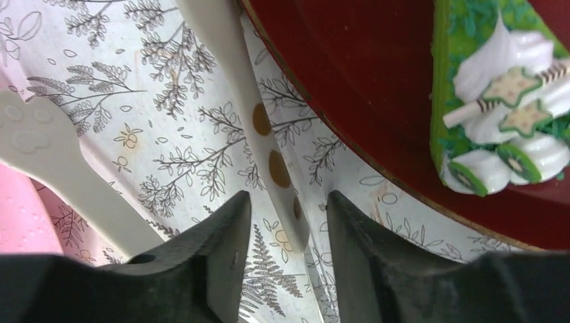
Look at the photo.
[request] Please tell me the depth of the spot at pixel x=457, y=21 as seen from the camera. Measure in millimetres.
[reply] The spot at pixel x=457, y=21 sits about 86 millimetres away.
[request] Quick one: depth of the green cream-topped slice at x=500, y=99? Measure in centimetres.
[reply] Roughly 8.2 centimetres.
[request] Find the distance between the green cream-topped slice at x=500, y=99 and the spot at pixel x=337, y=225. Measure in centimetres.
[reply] Close to 6.0 centimetres.
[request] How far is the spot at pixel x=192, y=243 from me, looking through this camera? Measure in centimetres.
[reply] Depth: 8.8 centimetres.
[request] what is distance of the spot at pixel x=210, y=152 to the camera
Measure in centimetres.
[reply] Approximately 16.1 centimetres.
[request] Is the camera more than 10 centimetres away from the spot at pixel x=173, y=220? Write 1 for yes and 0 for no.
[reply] 1
